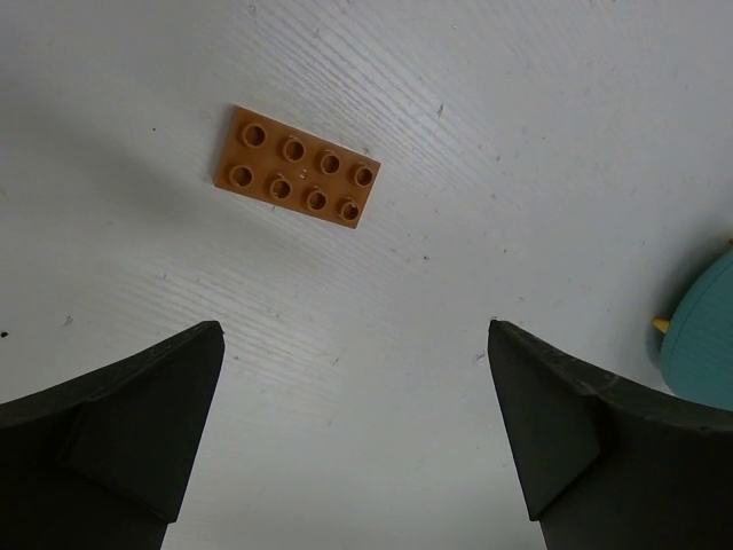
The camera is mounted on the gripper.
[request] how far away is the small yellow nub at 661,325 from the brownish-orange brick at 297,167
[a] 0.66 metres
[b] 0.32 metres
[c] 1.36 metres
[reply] [b]
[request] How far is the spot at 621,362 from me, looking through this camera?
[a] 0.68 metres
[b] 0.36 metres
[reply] [b]
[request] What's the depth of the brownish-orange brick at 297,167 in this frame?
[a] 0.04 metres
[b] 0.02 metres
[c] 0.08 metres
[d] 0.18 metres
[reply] [d]
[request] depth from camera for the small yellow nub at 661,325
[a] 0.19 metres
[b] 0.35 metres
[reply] [b]
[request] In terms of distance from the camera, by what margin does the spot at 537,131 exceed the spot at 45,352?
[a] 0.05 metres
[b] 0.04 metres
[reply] [a]
